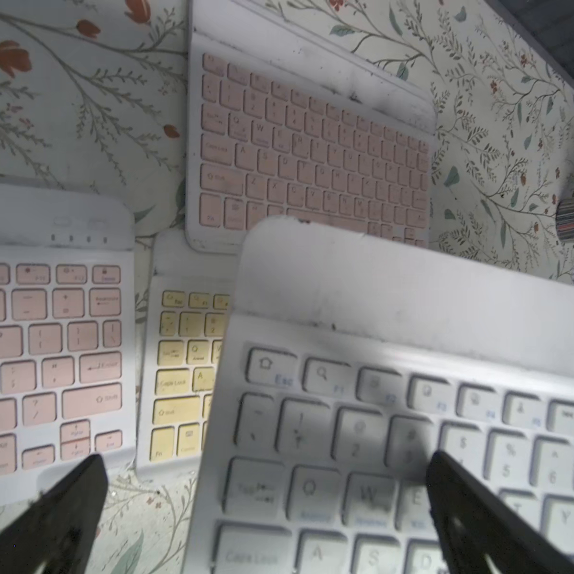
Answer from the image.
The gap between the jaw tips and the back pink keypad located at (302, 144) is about 215 millimetres.
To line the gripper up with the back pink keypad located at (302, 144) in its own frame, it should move 29 millimetres to the right and 68 millimetres up.
